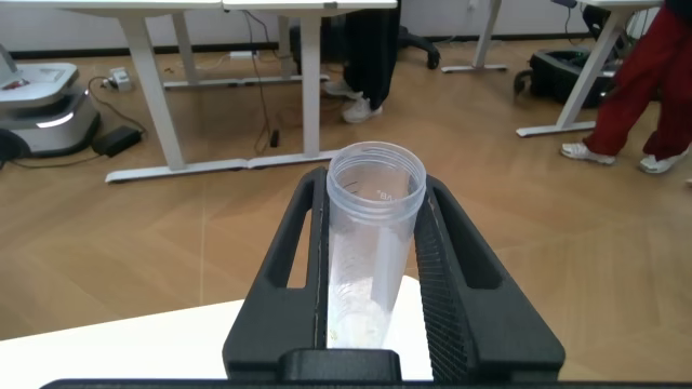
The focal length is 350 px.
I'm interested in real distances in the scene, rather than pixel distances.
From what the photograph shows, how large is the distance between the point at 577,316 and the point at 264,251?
1.053 meters

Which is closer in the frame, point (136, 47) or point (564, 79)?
point (136, 47)

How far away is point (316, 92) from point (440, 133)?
814 mm

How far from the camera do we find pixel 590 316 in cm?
110.3

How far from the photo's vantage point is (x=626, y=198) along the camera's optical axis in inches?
62.00

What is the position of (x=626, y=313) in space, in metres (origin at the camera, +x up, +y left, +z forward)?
(-0.370, -0.908, 1.112)

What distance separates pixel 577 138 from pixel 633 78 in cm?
49.1

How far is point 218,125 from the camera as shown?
74.98 inches

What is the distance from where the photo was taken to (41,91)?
1.497 m

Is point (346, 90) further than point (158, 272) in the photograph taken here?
Yes

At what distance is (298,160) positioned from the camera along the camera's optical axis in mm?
1653

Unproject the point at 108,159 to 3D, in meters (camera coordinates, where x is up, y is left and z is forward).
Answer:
(0.182, 1.096, 1.627)

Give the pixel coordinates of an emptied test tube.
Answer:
(368,243)

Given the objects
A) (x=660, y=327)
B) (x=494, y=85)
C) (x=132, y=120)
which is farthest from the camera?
(x=494, y=85)

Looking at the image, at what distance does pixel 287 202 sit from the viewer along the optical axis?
145.7 centimetres

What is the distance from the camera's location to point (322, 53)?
2696 millimetres

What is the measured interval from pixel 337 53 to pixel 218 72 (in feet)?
2.986

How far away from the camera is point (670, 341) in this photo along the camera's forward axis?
104.6 cm
